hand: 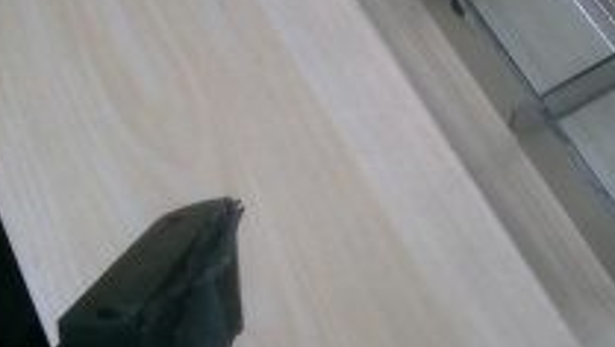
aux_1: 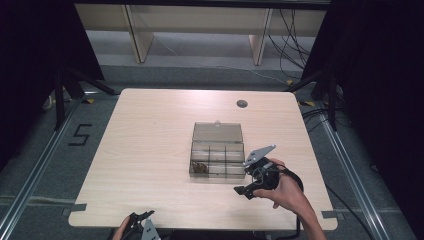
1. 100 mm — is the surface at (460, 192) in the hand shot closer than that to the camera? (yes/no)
no
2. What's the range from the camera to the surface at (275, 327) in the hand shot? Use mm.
roughly 192 mm
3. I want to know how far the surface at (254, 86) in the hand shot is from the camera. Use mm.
roughly 219 mm
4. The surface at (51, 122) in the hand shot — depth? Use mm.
roughly 231 mm
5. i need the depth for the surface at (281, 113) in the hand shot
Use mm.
roughly 214 mm
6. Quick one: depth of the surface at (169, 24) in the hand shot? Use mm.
roughly 235 mm
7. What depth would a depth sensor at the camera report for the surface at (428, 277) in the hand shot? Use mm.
roughly 187 mm
